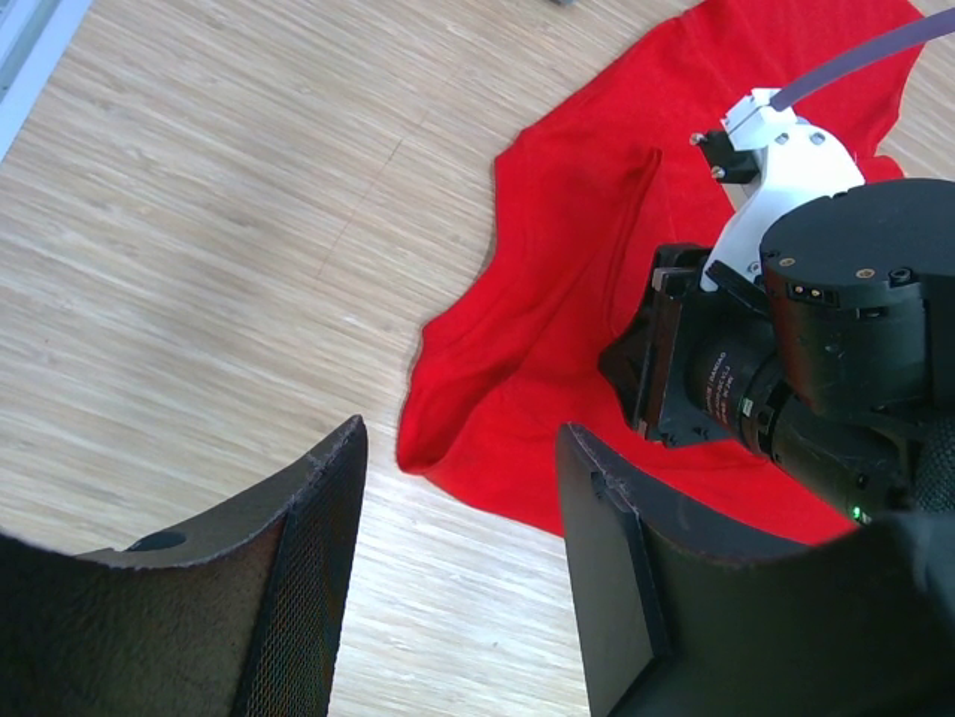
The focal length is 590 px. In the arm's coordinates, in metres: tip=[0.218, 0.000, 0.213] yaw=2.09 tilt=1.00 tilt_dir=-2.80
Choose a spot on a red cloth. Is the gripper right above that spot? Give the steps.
Red cloth: pixel (605, 182)
Going straight down, the gripper lands at: (378, 425)
Error right in the picture: about 0.146 m
Error up in the picture: about 0.159 m
Picture right, in the arm's axes = (cos(yaw), sin(yaw)) = (cos(2.09), sin(2.09)) = (-0.496, 0.868)
Picture up, in the arm's axes = (-sin(yaw), cos(yaw)) = (-0.868, -0.496)
Move = error right * picture right + error up * picture up = 0.146 * (-0.496, 0.868) + 0.159 * (-0.868, -0.496) = (-0.210, 0.048) m
New position = tip + move = (0.218, 0.000) + (-0.210, 0.048) = (0.008, 0.048) m
Distance to move = sqrt((-0.210)^2 + 0.048^2) = 0.215 m
Lined up (within 0.02 m)? 0.215 >= 0.02, so no
